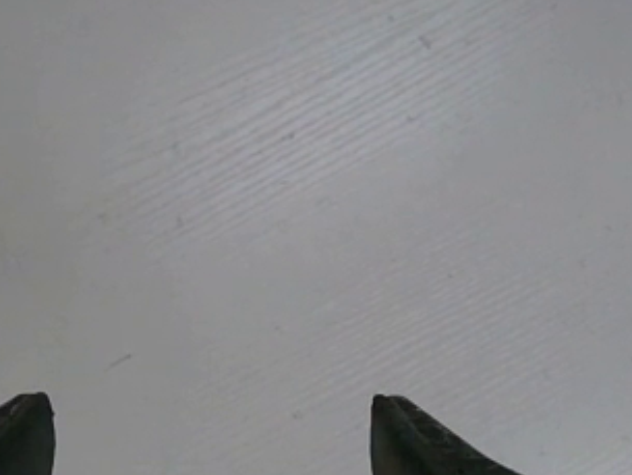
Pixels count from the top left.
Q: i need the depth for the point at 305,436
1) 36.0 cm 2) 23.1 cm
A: 1
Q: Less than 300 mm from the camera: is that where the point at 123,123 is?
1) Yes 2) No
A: 2
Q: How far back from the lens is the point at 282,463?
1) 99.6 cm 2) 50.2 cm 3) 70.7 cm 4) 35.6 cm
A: 4
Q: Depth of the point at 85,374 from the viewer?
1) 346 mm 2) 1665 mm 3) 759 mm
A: 1
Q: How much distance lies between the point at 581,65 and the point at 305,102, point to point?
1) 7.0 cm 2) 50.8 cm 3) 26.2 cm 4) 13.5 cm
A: 4
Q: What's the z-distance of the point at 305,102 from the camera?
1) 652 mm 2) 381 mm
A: 2
